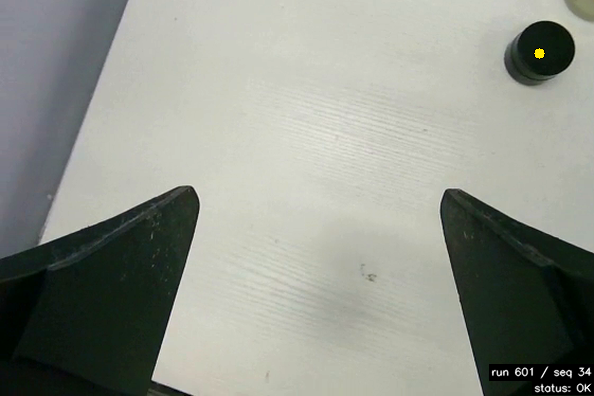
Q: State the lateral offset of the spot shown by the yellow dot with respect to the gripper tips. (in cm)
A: 16.3 cm right.
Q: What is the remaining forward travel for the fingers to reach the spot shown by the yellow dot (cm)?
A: 17.9 cm.
